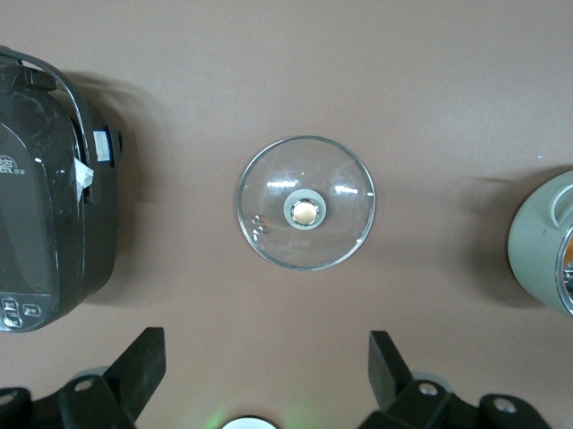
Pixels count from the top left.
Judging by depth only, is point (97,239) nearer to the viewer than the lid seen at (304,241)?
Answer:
yes
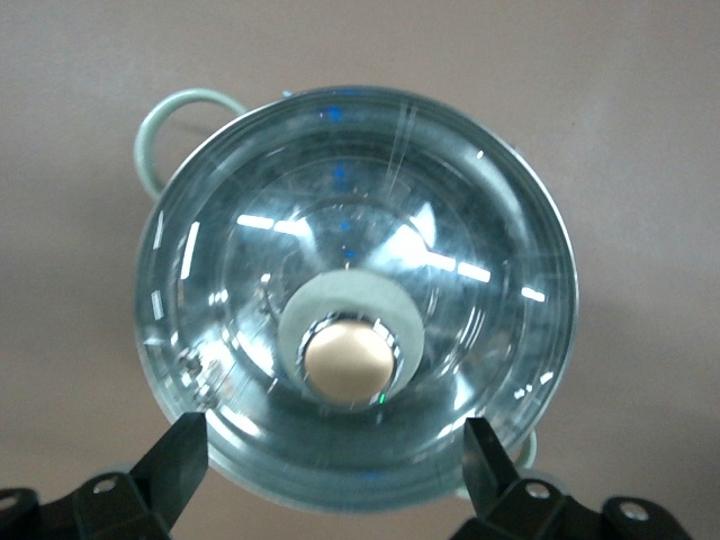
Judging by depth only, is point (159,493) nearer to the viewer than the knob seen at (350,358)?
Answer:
yes
